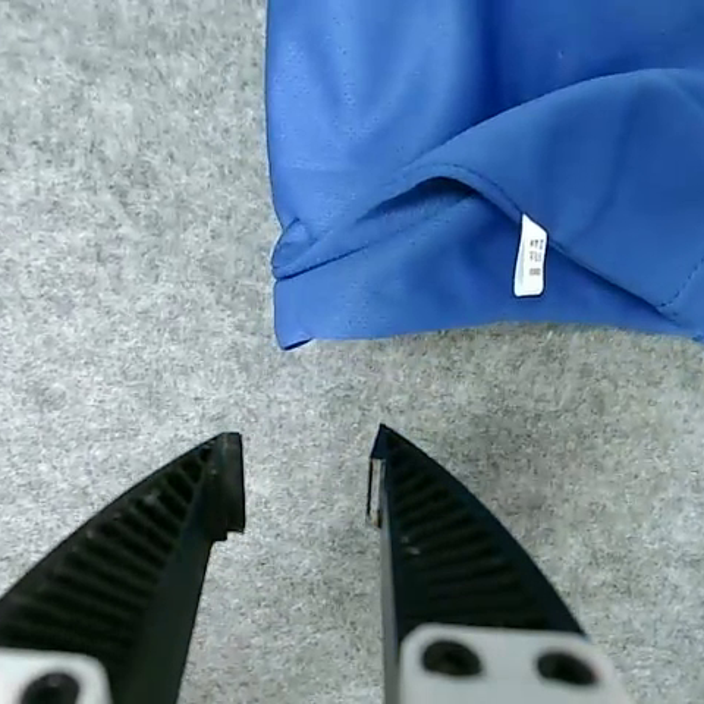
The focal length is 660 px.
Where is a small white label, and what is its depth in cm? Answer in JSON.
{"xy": [531, 258], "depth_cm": 19.0}
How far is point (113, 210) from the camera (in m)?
0.199
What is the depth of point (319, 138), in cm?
18.6
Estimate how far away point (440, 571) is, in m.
0.091
